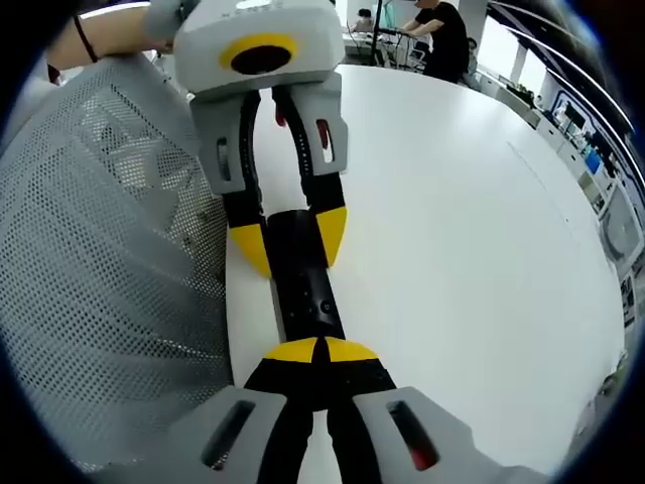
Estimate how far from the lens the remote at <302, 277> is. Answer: Around 5.8 inches.
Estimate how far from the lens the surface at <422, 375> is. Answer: Around 4.7 inches.
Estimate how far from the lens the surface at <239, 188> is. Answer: Around 4.8 inches.
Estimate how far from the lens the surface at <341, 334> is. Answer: Around 5.1 inches.
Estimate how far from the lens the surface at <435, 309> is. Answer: Around 5.8 inches.
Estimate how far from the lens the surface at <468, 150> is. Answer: Around 10.5 inches.
